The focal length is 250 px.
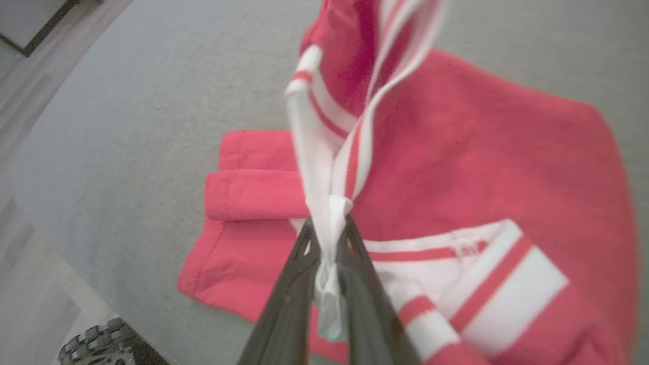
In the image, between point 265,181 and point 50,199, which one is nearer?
point 265,181

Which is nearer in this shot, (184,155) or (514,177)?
(514,177)

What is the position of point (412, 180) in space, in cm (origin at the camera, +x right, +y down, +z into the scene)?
(5.3, -0.1, 15.1)

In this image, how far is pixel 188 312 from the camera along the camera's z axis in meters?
0.194

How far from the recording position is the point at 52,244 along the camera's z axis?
0.936ft

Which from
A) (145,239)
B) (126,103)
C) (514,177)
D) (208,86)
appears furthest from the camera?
(126,103)

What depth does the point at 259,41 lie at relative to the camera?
277mm

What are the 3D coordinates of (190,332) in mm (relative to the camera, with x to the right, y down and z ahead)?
(-107, 119, 190)

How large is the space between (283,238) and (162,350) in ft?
0.491

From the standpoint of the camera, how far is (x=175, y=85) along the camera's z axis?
29.3 centimetres

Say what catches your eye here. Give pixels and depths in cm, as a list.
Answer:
- garment (488,161): 14.7 cm

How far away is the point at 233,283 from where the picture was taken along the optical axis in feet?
0.568

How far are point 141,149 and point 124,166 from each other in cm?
2.8

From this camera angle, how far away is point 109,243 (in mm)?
248

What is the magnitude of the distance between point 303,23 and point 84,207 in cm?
31.5

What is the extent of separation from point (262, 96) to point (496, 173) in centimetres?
19.8

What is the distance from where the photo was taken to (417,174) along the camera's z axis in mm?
151

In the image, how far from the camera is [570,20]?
188 millimetres
